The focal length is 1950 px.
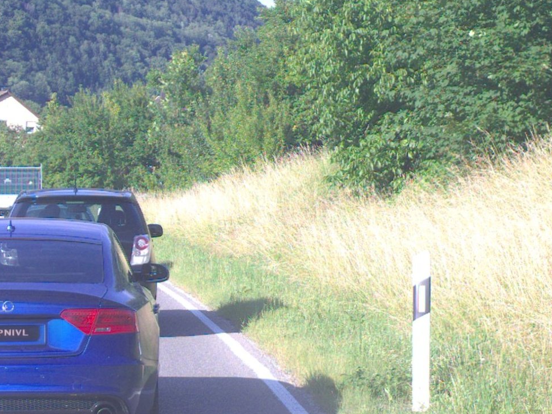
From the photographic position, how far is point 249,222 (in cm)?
4107

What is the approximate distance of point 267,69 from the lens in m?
72.6

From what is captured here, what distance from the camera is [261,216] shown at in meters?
41.3

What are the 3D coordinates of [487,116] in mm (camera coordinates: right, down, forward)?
(3692, -1567, 34347)

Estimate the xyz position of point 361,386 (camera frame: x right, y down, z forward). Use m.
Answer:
(0.63, 1.31, 14.37)

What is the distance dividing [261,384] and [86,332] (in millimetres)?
5467

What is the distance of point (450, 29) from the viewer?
35.5m

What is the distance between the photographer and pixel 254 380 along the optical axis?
16.3 m

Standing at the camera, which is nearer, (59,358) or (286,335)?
(59,358)

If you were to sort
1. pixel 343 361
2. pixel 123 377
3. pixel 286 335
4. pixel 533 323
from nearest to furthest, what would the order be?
pixel 123 377, pixel 533 323, pixel 343 361, pixel 286 335

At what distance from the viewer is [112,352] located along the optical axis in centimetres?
1076

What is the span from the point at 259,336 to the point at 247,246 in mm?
16916

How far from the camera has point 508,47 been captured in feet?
111

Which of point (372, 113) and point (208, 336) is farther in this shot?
point (372, 113)

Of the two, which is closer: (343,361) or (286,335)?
(343,361)

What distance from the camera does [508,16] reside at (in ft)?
116

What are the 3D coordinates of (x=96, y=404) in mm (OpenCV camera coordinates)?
(-980, 1072, 10667)

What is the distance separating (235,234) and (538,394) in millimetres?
29209

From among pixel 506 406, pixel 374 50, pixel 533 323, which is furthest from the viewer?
pixel 374 50

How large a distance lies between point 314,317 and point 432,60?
48.5ft

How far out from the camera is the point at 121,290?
11.1m

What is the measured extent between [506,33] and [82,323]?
899 inches

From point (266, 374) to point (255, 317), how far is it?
6.54 m
